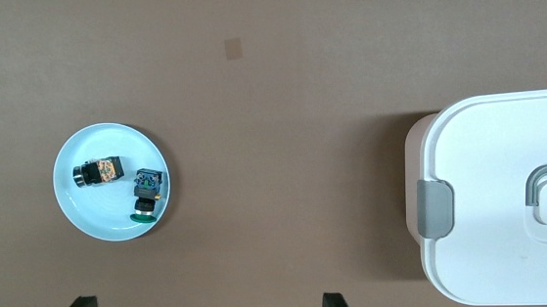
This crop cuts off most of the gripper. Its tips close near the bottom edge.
distance from camera to the white lidded box near (x=497, y=195) (inches): 15.9
gap fingertips the blue-topped switch near (x=147, y=191) (inches): 16.5
in-plane offset from the gripper's centerline to the white lidded box near (x=497, y=195) (inches; count right and up as positive): (+11.4, +0.1)
